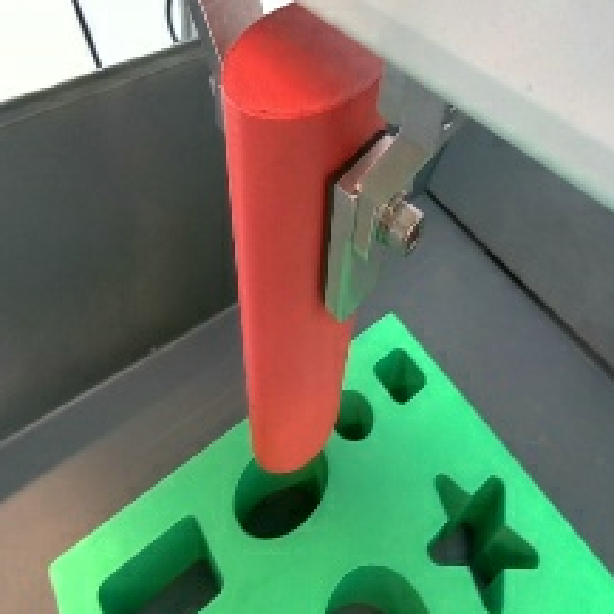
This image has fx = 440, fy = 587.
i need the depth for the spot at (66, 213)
It's roughly 26.5 cm from the lens.
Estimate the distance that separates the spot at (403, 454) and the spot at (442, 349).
They're about 12.4 cm apart.
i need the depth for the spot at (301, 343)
Looks like 15.1 cm.
